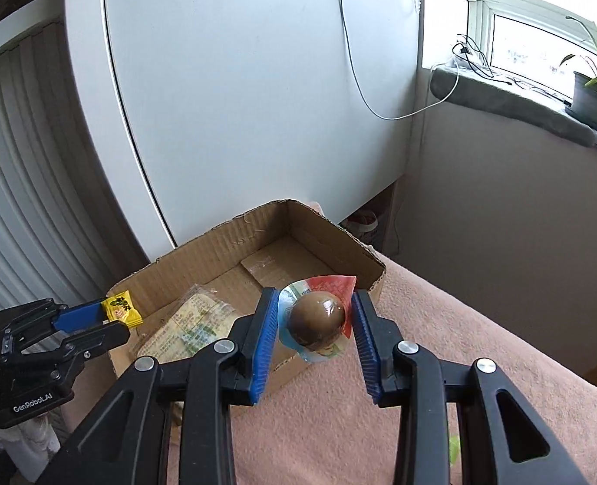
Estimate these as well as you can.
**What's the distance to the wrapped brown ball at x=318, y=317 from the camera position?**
Estimated at 10.8 centimetres.

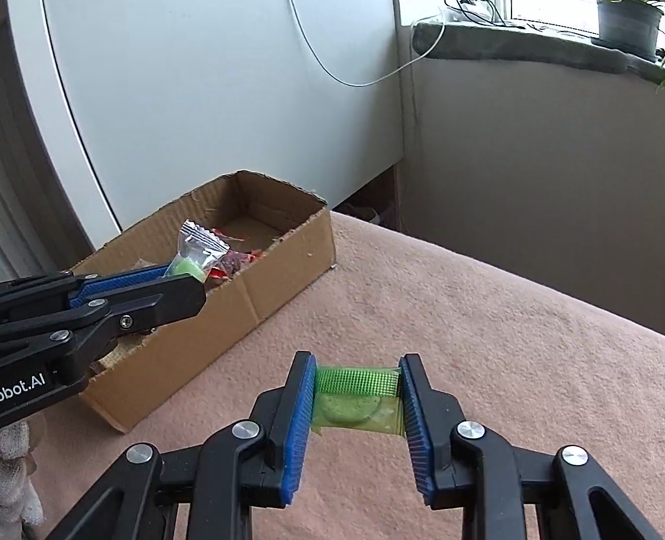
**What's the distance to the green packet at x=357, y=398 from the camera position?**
Estimated at 11.0 centimetres.

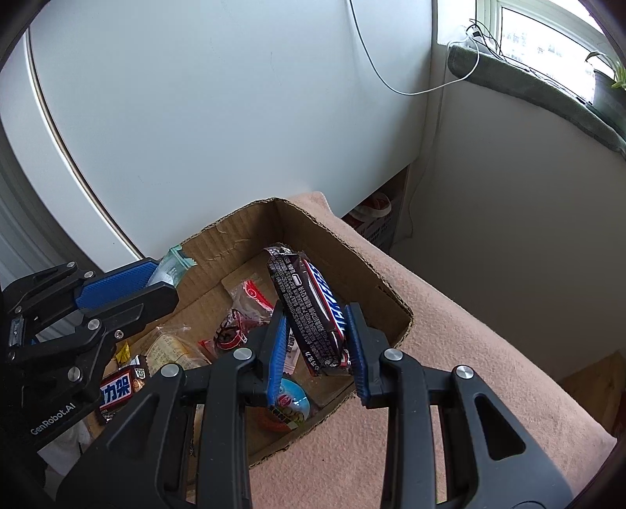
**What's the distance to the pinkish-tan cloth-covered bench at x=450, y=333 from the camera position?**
Estimated at 17.7 centimetres.

